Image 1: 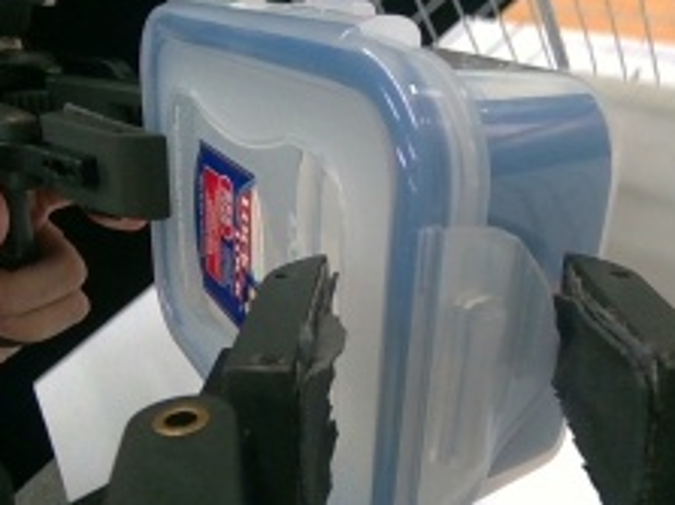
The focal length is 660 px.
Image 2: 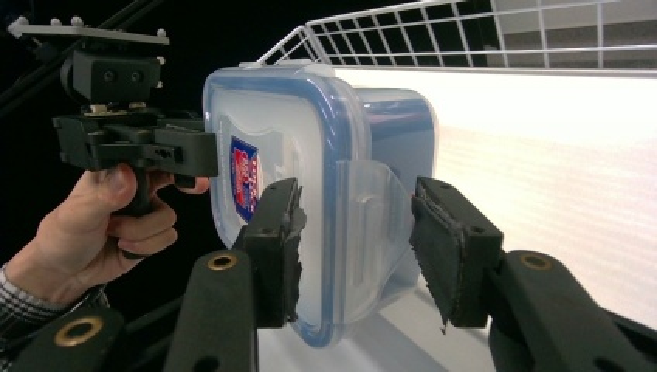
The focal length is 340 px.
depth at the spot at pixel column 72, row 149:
20.2 cm.
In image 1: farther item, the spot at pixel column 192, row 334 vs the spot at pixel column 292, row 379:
The spot at pixel column 192, row 334.
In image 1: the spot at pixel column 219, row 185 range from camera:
16.3 cm.
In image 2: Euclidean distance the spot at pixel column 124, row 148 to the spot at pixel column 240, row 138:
6.9 cm.
